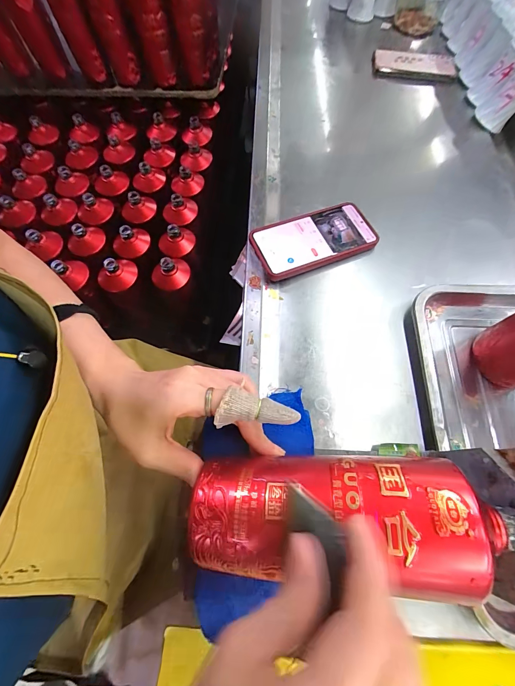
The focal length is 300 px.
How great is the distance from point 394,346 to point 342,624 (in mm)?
1306

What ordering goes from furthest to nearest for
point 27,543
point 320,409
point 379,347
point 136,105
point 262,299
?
point 379,347 > point 136,105 > point 262,299 > point 320,409 > point 27,543

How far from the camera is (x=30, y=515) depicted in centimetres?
14.9

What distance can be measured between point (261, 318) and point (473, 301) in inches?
10.67

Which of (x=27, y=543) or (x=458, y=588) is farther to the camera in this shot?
(x=458, y=588)

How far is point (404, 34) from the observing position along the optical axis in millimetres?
744

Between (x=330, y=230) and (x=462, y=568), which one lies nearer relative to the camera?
(x=462, y=568)

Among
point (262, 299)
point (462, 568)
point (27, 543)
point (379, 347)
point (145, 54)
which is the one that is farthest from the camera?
point (379, 347)

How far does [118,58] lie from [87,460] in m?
0.958

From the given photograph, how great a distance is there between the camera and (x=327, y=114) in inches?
45.83

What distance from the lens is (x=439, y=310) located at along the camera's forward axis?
38.7cm

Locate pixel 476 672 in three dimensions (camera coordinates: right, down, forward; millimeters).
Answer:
(180, 271, 250)

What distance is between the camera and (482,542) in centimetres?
18.2

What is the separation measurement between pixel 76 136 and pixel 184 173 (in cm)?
35.0

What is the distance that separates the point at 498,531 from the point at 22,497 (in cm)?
27.4

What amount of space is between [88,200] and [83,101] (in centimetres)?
39.5

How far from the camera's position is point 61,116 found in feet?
2.748

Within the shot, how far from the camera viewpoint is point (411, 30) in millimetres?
729

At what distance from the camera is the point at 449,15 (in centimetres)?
68.5

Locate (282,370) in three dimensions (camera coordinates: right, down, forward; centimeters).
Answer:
(3.0, 3.2, 35.5)

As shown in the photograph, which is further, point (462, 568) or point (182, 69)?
point (182, 69)

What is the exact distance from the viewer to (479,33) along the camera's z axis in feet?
2.081

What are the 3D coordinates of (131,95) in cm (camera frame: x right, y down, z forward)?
(-33.0, -64.8, 79.5)
